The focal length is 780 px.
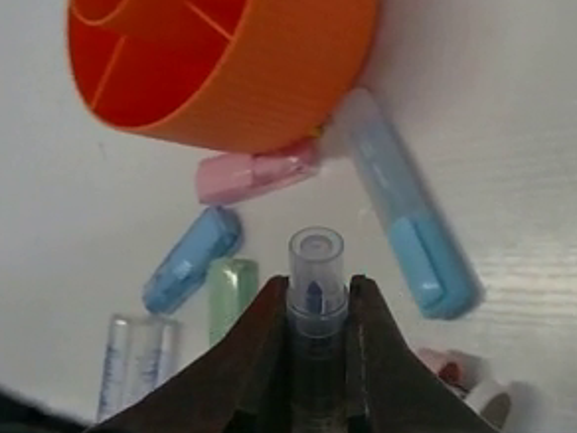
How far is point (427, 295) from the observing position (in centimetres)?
32.3

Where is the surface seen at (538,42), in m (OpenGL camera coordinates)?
(0.105, 0.073, -0.317)

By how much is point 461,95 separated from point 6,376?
1.401 feet

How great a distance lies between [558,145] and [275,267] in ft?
0.550

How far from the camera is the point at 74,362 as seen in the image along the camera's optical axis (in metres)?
0.540

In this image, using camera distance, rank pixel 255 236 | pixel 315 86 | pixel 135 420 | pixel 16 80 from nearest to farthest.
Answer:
pixel 135 420 < pixel 315 86 < pixel 255 236 < pixel 16 80

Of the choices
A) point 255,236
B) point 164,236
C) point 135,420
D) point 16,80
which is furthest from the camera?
point 16,80

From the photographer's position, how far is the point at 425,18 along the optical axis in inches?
14.17

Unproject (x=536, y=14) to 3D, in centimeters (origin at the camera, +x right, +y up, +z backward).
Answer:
(10.5, 8.5, -31.8)

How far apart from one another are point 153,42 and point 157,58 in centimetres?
2.3

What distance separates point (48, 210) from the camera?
1.930ft

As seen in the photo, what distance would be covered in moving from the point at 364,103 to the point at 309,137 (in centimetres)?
3.9

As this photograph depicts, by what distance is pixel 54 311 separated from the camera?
0.565m

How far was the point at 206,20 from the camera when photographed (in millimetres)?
342

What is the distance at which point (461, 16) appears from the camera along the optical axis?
1.132 ft

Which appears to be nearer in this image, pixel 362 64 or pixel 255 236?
pixel 362 64

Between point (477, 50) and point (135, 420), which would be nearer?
point (135, 420)

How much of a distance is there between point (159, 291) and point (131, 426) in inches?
15.31

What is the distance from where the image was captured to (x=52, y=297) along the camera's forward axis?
1.869 feet

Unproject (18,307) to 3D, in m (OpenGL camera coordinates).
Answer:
(-0.202, -0.068, -0.604)

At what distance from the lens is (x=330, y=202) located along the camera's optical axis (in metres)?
0.390

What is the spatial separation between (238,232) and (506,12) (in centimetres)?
18.8

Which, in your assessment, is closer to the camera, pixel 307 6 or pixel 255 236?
pixel 307 6
